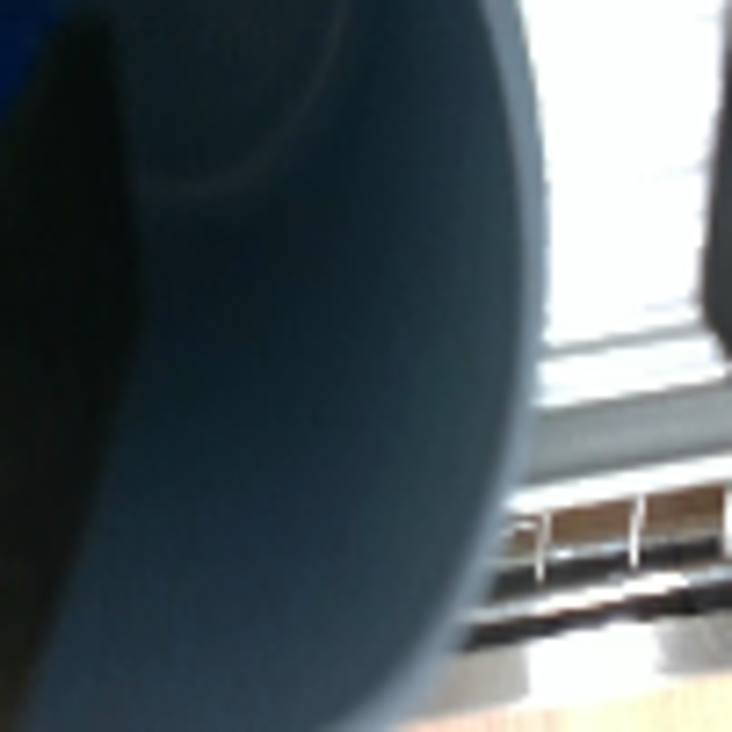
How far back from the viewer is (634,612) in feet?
1.202

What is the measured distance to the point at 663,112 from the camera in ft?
0.810

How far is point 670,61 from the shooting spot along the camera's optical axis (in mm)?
243

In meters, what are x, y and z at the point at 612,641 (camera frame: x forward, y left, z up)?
(0.364, -0.100, -0.084)

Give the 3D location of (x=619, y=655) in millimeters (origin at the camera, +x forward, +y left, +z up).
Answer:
(365, -103, -88)

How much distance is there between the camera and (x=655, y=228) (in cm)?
25.7

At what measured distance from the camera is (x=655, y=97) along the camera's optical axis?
24.5 centimetres

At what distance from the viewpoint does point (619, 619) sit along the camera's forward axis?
1.196 ft

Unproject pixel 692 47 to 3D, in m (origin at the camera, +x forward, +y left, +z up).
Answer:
(0.242, -0.089, 0.065)

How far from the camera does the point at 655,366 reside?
0.272 metres

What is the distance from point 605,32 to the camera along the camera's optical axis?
9.43 inches

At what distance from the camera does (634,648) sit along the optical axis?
1.197 feet
